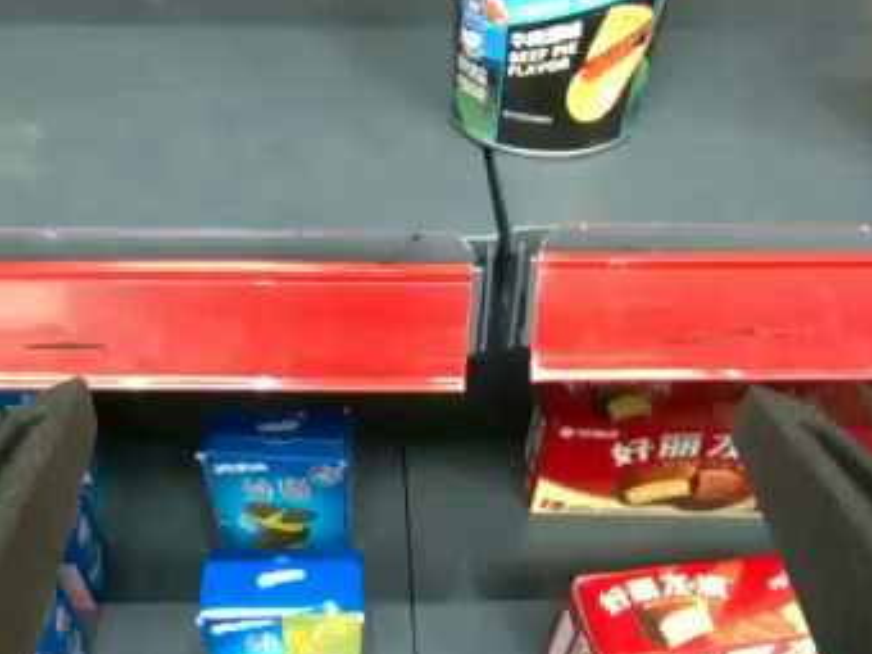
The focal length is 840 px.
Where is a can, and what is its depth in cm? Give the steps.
Location: (555, 29)
Edges: (455, 65), (647, 65)
Size in pixels = 647 - 455 = 192 px
True size ~ 6.2 cm
Depth = focal length * true size / size in pixels = 840 * 6.2 / 192 = 27.1 cm
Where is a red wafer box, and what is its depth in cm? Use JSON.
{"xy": [680, 637], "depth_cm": 51.6}
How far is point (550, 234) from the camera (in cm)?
26.1
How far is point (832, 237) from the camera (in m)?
0.259
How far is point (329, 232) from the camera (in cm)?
26.0
